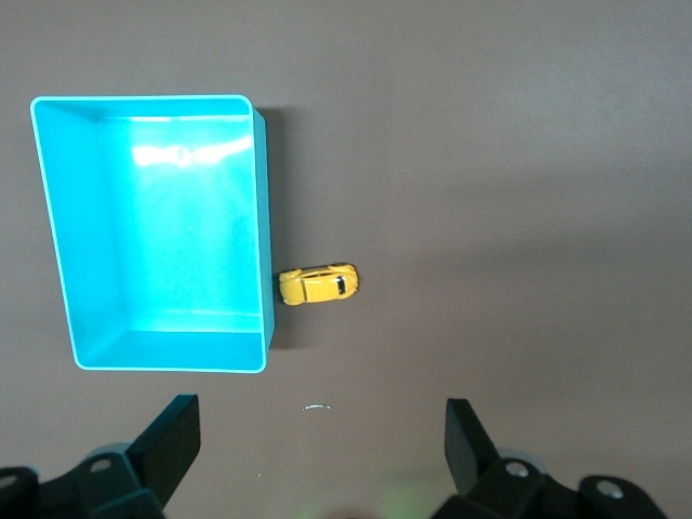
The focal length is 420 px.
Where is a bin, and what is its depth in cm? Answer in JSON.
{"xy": [64, 270], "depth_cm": 49.3}
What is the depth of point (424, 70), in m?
0.519
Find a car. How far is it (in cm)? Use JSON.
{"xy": [316, 285], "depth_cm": 55.6}
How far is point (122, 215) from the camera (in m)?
0.573
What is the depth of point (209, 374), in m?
0.630
